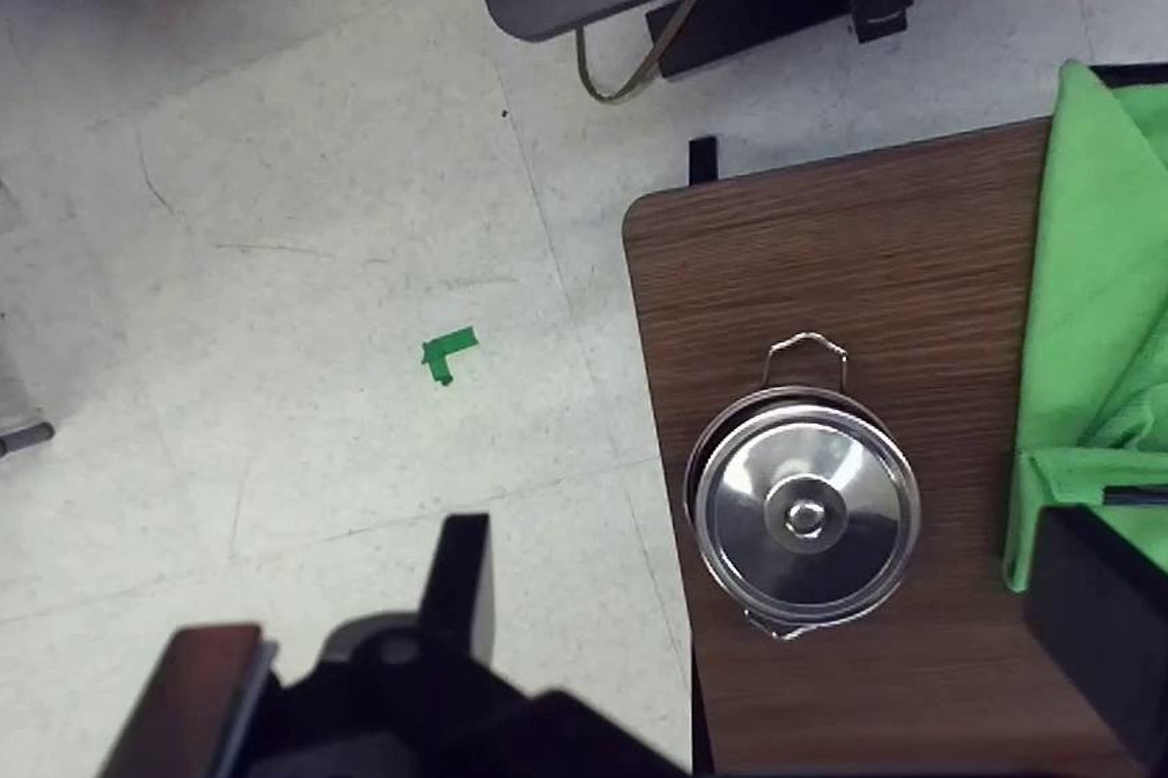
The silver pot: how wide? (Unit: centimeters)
Roughly 10.2 cm.
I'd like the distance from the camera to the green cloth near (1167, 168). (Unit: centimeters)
Roughly 40.9 cm.
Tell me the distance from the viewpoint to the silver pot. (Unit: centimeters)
Roughly 45.4 cm.
